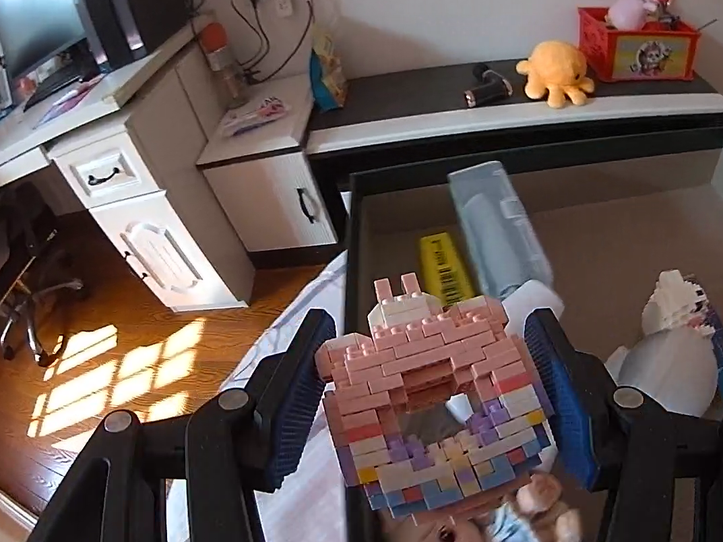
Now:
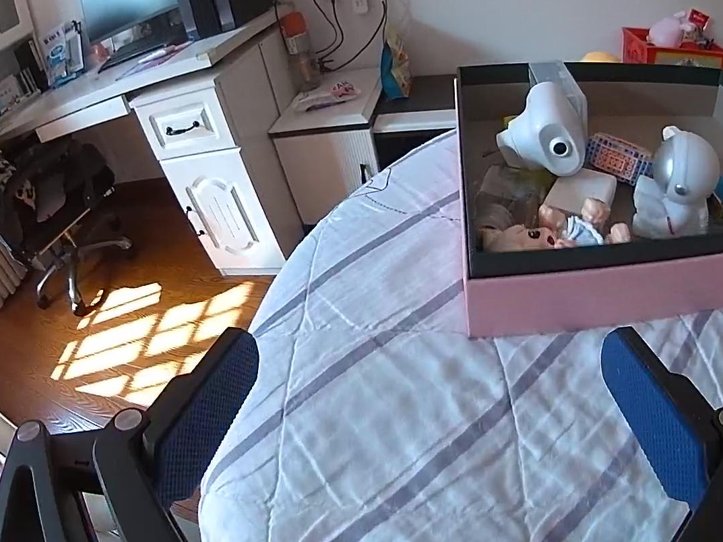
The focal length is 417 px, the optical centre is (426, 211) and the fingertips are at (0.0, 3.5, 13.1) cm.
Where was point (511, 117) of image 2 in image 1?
[430, 235]
